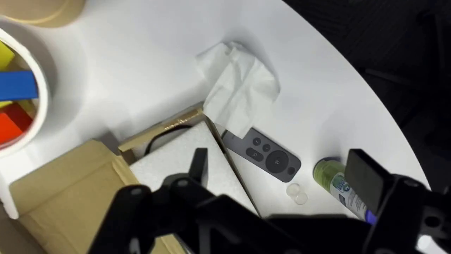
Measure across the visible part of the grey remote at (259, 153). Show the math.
True size ≈ 4.6 cm
Edge pixels: (254, 163), (269, 139)
Size in the image = √((269 − 254)² + (163 − 139)²) = 28 px
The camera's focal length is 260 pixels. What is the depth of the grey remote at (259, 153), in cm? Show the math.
Distance = focal length × true size / size in the image = 260 × 4.6 / 28 = 42.7 cm
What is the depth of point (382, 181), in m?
0.124
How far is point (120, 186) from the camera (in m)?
0.332
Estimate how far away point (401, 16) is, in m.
1.210
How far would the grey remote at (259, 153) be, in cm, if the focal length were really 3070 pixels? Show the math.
Distance = focal length × true size / size in the image = 3070 × 4.6 / 28 = 504.4 cm
